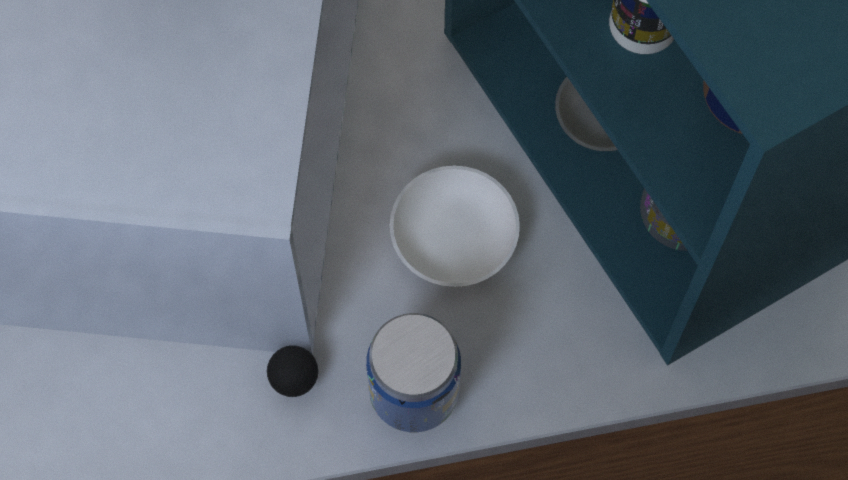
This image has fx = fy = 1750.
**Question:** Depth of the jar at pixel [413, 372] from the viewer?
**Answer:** Approx. 1.3m

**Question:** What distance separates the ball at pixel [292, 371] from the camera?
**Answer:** Approx. 1.3m

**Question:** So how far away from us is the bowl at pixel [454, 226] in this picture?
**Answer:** Approx. 1.4m

